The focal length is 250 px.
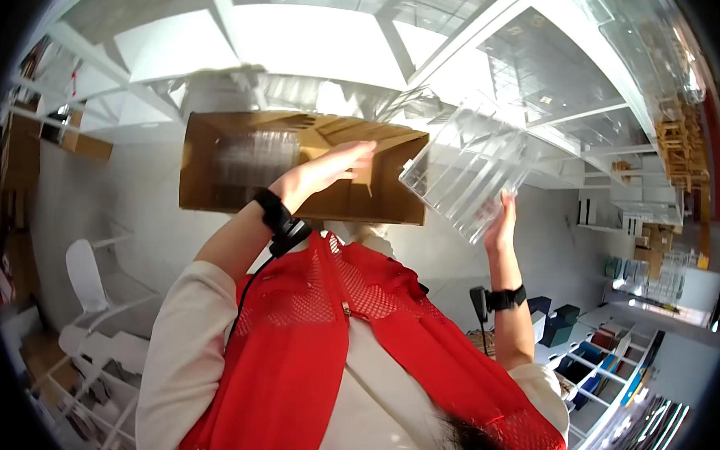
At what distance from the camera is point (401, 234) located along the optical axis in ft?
4.219

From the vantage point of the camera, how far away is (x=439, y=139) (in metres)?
1.295

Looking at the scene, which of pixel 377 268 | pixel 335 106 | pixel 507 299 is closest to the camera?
pixel 507 299

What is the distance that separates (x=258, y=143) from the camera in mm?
952

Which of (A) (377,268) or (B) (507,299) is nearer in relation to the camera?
(B) (507,299)

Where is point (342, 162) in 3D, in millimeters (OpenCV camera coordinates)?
(-26, -89, 351)

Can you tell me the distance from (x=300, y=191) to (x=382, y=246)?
20.61 inches

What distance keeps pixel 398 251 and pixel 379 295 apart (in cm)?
101.9

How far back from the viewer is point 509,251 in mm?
378

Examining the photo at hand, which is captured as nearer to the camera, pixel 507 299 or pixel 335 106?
pixel 507 299

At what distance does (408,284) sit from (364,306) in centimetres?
13.2

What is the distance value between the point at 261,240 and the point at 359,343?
183 mm

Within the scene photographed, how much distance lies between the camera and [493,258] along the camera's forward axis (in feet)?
1.330

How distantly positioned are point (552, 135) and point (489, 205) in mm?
629

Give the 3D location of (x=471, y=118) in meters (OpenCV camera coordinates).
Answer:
(0.487, -0.460, 0.941)

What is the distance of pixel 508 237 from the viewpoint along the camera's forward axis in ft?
1.232

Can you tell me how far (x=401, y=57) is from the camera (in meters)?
0.516

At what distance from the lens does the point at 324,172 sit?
346 mm

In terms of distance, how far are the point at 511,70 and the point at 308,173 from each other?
620 mm

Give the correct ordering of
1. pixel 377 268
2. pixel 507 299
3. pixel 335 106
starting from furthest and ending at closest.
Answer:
pixel 335 106 > pixel 377 268 > pixel 507 299

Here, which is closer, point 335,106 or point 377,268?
point 377,268

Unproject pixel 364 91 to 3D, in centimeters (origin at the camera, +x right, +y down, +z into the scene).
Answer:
(1.5, -49.6, 84.1)

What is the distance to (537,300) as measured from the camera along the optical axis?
1.572 metres
